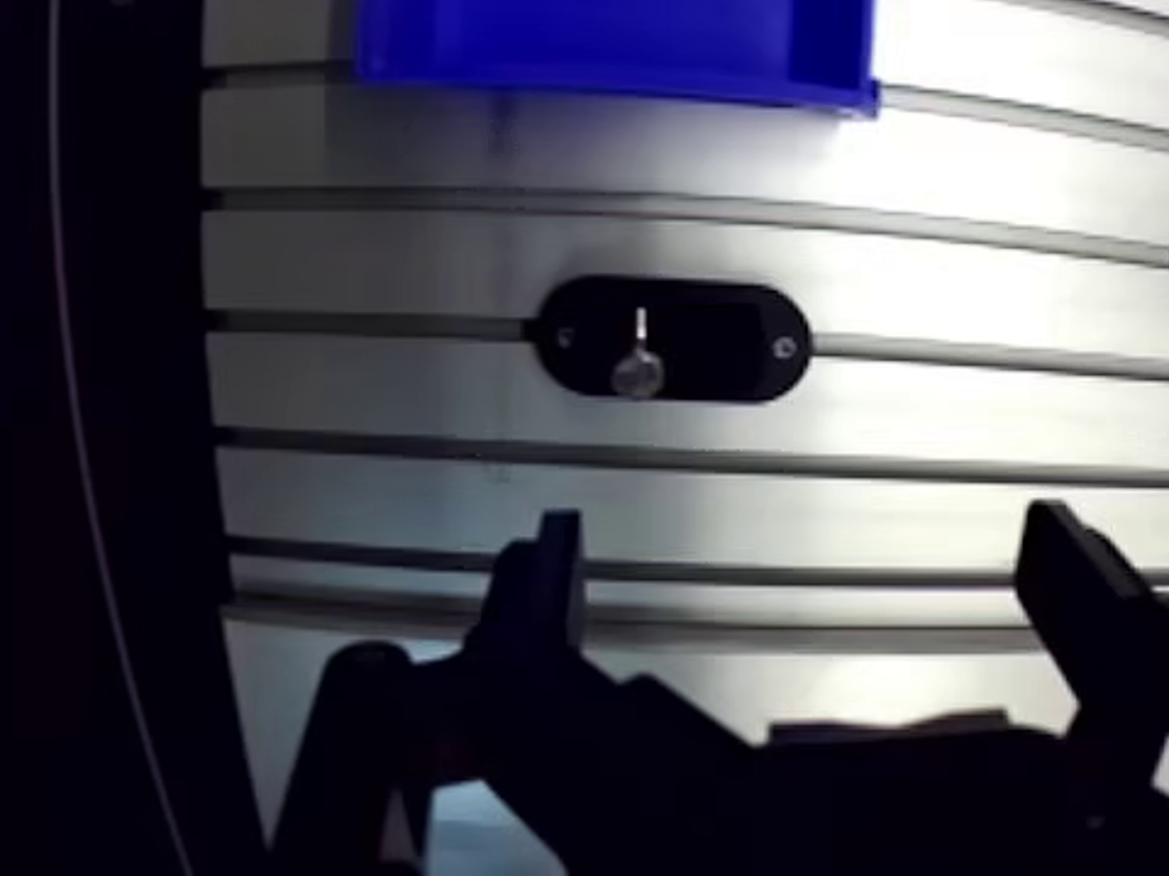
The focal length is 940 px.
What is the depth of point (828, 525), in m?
0.38
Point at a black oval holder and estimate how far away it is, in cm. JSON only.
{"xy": [711, 340], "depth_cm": 34.7}
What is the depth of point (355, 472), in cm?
37.5
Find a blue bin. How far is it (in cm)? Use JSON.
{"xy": [611, 25], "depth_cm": 32.6}
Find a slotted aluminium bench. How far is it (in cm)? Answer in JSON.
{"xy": [833, 484], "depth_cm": 37.7}
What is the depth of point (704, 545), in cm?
38.4
